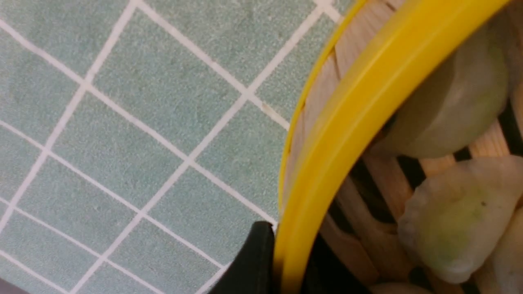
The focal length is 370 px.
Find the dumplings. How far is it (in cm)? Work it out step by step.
Pixel: (453, 220)
Opposite edges: (422, 264), (500, 156)
Span in pixels = √((500 − 422)² + (264 − 156)²) = 133 px
Physical span ≈ 3.7 cm
Distance = focal length × physical span ÷ span in pixels = 370 × 3.7 ÷ 133 = 10.3 cm
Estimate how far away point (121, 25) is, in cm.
12.7
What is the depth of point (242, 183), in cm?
15.0
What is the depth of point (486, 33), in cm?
7.6
